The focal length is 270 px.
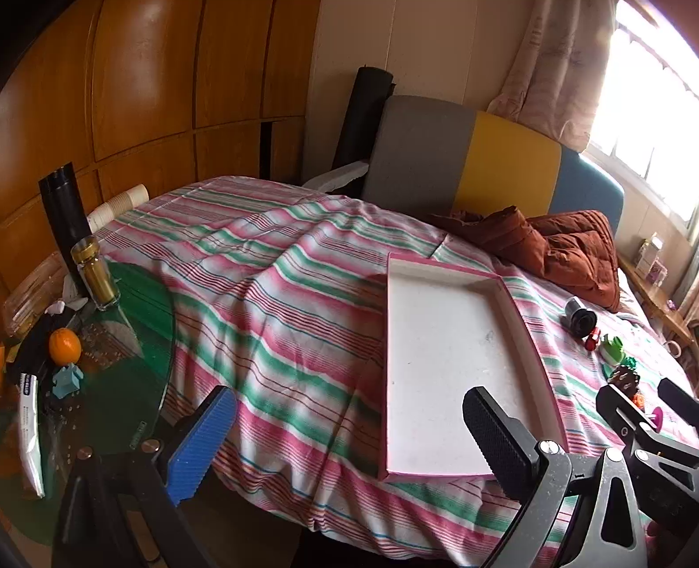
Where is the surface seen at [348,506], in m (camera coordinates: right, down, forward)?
(-0.001, 0.169, 0.157)

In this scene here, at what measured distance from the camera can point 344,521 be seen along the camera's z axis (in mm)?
152

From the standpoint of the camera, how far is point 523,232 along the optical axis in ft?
1.495

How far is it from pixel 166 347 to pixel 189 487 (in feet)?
0.805

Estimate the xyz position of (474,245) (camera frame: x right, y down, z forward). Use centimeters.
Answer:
(26.1, -8.4, 52.9)

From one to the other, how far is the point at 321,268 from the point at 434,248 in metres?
0.220

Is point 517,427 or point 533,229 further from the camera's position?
point 533,229

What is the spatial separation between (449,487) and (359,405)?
0.361 feet

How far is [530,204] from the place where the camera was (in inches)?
33.95

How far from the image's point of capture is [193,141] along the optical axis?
754 millimetres

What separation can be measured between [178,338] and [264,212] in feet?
1.041

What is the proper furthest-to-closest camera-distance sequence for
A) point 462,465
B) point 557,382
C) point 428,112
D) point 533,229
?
point 428,112 > point 533,229 > point 557,382 > point 462,465

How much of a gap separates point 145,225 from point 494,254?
0.766 m

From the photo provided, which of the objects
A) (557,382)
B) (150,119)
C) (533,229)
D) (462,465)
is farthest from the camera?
(150,119)

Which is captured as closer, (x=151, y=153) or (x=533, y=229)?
(x=533, y=229)

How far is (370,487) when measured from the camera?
0.545ft

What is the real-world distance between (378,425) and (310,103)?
158.1 cm

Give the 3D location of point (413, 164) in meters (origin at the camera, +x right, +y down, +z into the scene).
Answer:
(0.257, -0.487, 1.006)

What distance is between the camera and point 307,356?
268 mm

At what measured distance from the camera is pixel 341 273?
1.293 feet

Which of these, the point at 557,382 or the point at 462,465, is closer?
the point at 462,465

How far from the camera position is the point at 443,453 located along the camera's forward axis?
0.191 m

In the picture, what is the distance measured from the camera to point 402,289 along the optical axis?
37.0 cm
